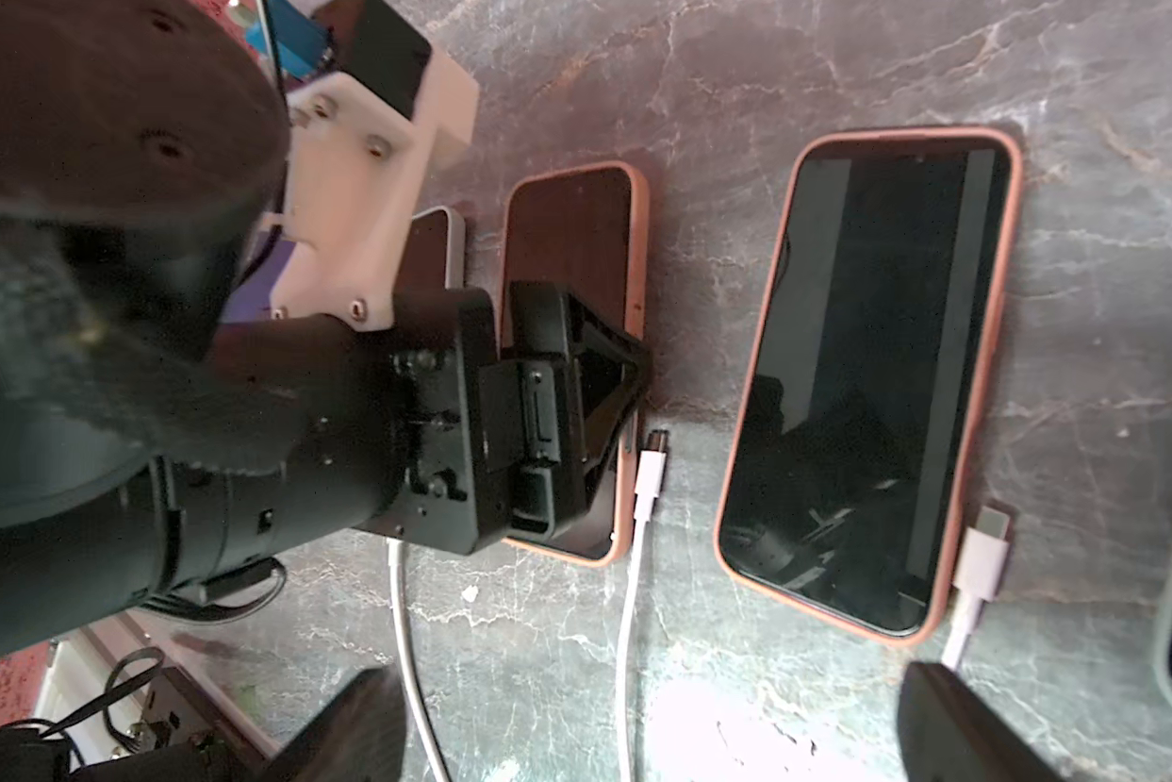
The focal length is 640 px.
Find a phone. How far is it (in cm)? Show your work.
Pixel: (838, 513)
Edges: (821, 616), (914, 129)
Span in pixels = sqrt((914 - 821)^2 + (616 - 129)^2) = 496 px
True span ≈ 15.2 cm
Depth = focal length * true span / span in pixels = 640 * 15.2 / 496 = 19.6 cm
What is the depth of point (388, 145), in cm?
19.2
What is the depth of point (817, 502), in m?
0.204
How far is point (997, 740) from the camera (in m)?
0.077
